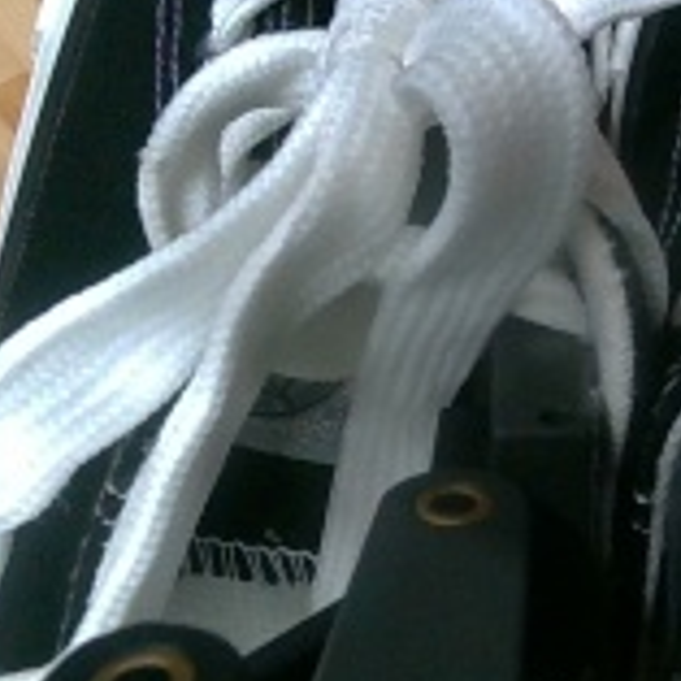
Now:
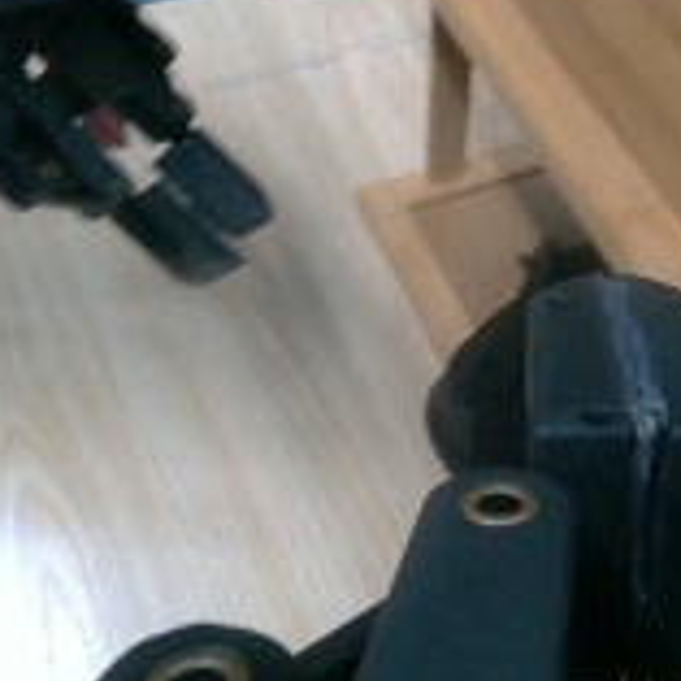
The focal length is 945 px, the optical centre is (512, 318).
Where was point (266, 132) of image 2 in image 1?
out of view
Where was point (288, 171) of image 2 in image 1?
out of view
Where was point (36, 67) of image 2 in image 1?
out of view
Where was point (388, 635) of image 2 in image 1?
on the gripper
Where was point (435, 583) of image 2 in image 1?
on the gripper
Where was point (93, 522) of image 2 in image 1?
out of view
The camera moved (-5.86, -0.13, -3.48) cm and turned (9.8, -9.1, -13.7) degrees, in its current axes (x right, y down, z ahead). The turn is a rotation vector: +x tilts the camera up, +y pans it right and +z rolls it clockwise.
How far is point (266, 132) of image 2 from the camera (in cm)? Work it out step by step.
In image 1: out of view, so can't triangulate
Depth by eye ≈ 50.4 cm
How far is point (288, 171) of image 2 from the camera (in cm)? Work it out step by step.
In image 1: out of view, so can't triangulate
Depth by eye ≈ 49.0 cm
